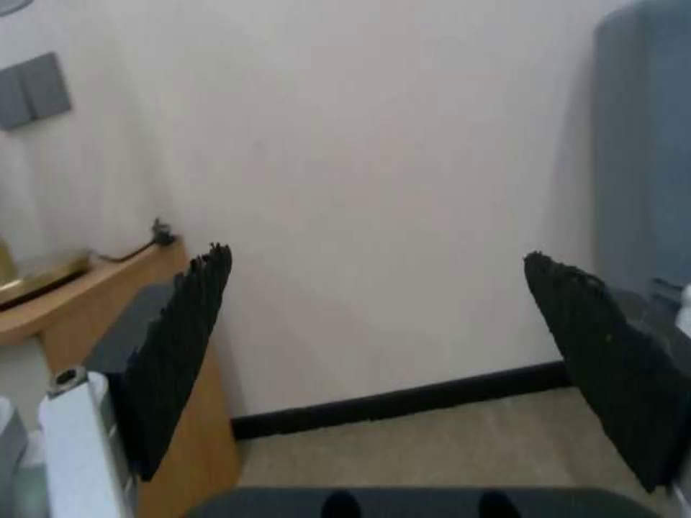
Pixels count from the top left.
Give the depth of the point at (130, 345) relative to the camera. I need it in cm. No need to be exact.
about 8 cm
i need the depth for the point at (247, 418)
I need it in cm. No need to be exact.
about 90 cm
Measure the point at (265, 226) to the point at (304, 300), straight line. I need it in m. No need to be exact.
about 0.15 m
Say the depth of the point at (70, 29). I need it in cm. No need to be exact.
about 74 cm
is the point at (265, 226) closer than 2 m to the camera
yes
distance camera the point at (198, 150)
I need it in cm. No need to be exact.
about 77 cm
